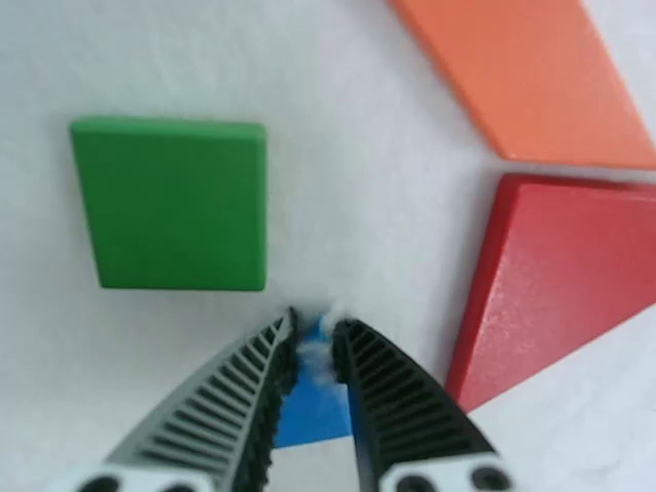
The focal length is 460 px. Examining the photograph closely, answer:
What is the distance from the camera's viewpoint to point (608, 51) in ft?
0.30

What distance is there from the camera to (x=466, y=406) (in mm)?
133

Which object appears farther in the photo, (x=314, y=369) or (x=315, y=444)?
(x=315, y=444)

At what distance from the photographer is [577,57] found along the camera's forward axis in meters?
0.09

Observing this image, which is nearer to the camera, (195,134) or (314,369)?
(195,134)

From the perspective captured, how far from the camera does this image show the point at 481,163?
10.3 cm

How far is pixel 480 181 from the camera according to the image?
105 millimetres

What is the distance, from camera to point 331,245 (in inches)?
4.37

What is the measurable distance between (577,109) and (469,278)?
45 millimetres

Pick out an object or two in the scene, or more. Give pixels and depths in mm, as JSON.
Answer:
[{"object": "green square", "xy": [175, 203], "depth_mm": 98}]

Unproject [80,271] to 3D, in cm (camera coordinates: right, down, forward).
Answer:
(-5.9, 0.6, 11.1)

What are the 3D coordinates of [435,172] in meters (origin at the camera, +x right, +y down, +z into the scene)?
(0.024, -0.017, 0.103)

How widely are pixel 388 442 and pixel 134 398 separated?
0.08 m

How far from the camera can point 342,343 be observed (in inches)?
4.43

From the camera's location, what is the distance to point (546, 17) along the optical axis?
8.9cm

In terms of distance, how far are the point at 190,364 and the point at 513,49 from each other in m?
0.11

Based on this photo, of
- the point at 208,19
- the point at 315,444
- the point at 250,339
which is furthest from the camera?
the point at 315,444
